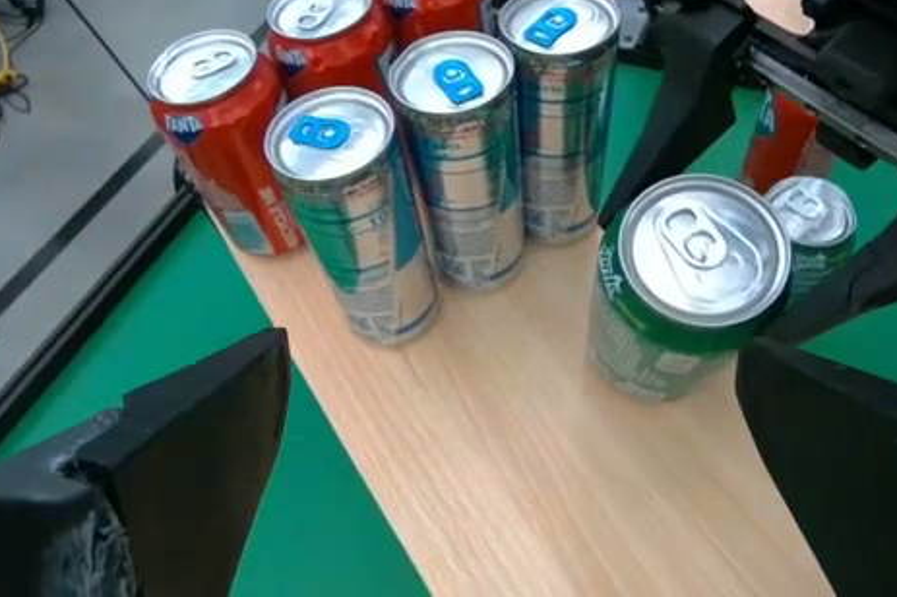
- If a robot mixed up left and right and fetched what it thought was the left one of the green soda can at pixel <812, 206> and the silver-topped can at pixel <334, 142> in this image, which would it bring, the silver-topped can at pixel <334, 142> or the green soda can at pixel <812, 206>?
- the green soda can
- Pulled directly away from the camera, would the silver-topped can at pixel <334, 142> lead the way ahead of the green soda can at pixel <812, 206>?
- no
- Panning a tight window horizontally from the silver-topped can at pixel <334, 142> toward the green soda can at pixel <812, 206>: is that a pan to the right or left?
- right
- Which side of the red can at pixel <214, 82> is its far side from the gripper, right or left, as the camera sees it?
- left
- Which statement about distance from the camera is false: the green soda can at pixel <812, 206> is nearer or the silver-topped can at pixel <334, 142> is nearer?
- the green soda can is nearer
